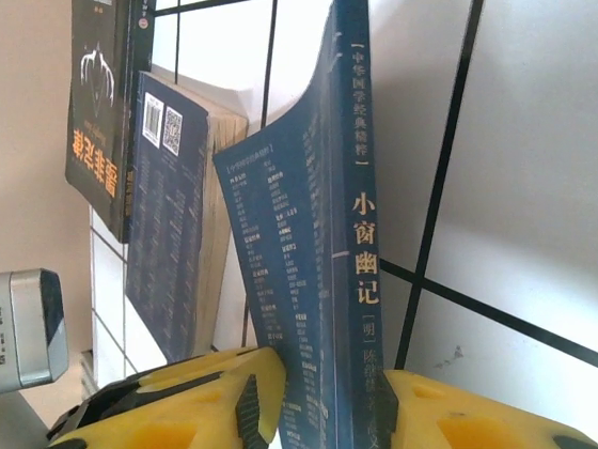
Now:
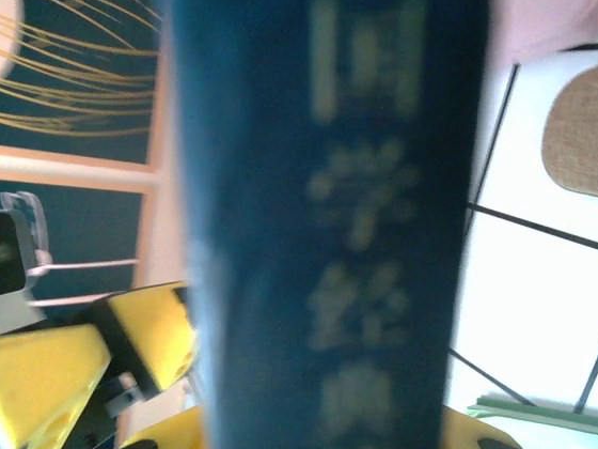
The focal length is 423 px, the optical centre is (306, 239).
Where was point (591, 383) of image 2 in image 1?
out of view
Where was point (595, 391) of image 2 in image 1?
out of view
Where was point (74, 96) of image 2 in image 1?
out of view
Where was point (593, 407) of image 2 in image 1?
out of view
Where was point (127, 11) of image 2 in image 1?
out of view
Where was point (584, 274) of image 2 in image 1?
out of view
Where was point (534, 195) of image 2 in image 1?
out of view
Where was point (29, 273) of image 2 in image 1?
out of view
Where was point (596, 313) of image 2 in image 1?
out of view
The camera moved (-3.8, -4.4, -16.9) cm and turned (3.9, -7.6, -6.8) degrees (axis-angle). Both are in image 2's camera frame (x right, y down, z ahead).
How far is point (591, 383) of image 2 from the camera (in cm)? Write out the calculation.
Match in image 1: out of view, so can't triangulate
Estimated depth ≈ 21.9 cm
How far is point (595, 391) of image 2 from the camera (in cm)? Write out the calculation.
Match in image 1: out of view, so can't triangulate
Estimated depth ≈ 21.7 cm
